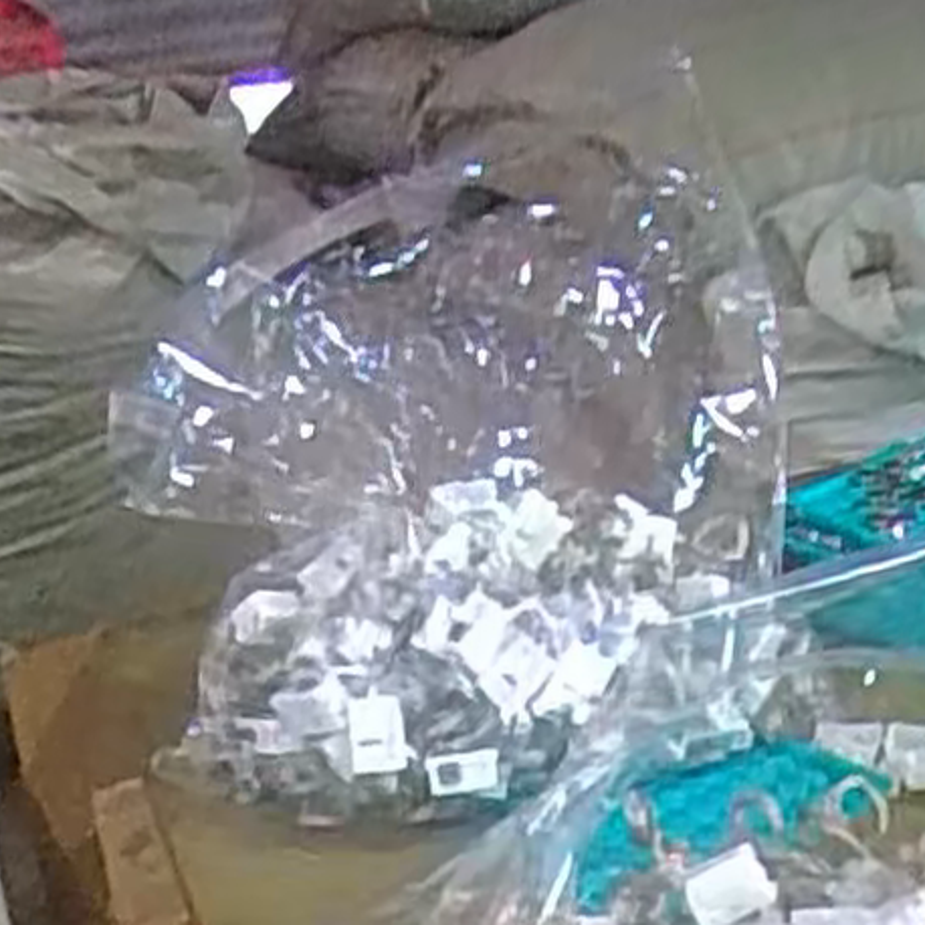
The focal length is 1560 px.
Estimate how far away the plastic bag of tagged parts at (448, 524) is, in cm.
59.2
